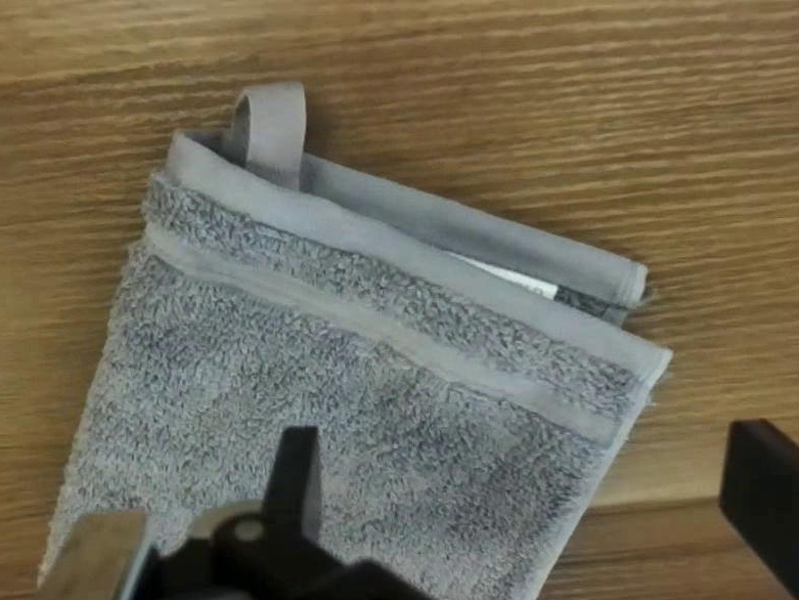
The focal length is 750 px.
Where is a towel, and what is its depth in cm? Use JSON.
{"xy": [333, 303], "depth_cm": 23.7}
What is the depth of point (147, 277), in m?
0.235
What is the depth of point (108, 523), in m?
0.112
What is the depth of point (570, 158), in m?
0.234
